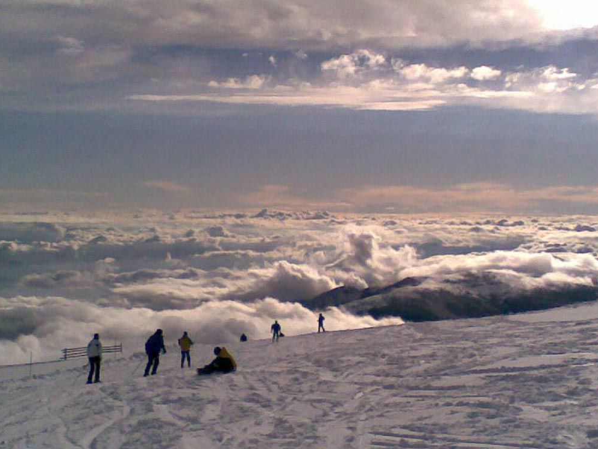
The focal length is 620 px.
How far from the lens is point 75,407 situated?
16630mm

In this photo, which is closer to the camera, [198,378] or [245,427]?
[245,427]

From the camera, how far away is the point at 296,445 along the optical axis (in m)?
11.8

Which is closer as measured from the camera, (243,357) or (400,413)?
(400,413)

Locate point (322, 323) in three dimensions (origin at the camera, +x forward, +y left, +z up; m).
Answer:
(41.14, -1.56, -6.64)

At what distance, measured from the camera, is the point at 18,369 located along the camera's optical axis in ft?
120

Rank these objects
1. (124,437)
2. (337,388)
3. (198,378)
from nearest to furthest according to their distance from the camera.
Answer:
(124,437), (337,388), (198,378)

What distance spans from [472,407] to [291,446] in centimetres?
459

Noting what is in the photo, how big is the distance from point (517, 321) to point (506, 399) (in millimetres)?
19387

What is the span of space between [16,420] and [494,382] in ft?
40.1

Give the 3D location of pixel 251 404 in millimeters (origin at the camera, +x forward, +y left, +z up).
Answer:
(16088, 1243, -4687)

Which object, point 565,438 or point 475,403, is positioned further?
point 475,403

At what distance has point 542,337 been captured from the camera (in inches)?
965

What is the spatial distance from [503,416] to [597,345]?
9.94 m

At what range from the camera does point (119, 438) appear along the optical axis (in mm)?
13061

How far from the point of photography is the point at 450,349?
23.5m

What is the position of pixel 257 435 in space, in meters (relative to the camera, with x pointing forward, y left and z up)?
(12.73, 0.85, -4.37)

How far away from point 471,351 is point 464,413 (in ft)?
30.4

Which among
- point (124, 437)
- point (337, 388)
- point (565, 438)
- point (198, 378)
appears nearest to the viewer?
point (565, 438)

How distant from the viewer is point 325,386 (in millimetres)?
18000

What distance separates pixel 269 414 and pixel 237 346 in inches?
738

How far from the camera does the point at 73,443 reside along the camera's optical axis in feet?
41.9

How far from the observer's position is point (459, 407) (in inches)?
552
